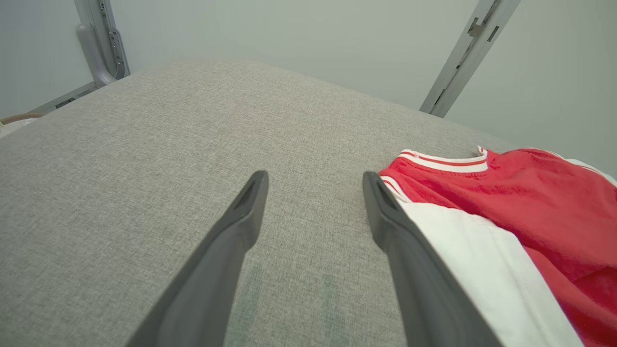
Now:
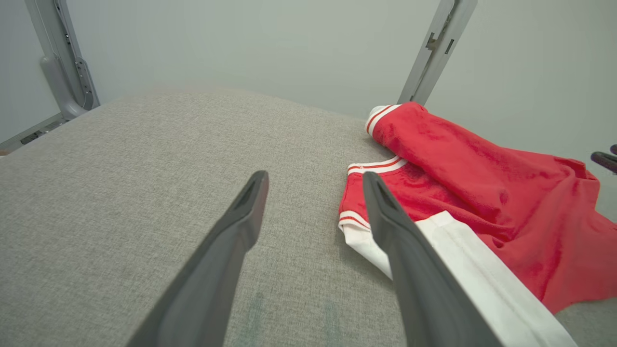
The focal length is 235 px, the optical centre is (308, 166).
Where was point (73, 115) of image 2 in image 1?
[104, 84]
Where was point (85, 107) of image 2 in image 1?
[117, 77]
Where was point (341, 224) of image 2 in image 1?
hidden
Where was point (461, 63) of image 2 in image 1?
[504, 52]
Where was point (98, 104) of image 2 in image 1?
[128, 74]
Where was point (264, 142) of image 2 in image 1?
[299, 118]
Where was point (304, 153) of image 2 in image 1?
[340, 131]
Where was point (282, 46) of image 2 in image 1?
[315, 25]
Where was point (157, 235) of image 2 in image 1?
[198, 198]
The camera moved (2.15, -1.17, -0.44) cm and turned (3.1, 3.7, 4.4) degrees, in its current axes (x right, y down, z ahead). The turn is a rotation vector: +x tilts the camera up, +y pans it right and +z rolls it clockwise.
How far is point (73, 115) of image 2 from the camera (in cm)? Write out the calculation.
In image 1: (104, 84)
Lens distortion: too large to triangulate
Estimated depth ≈ 70.9 cm
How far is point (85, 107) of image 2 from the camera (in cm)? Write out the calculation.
In image 1: (117, 77)
Lens distortion: too large to triangulate
Estimated depth ≈ 75.5 cm
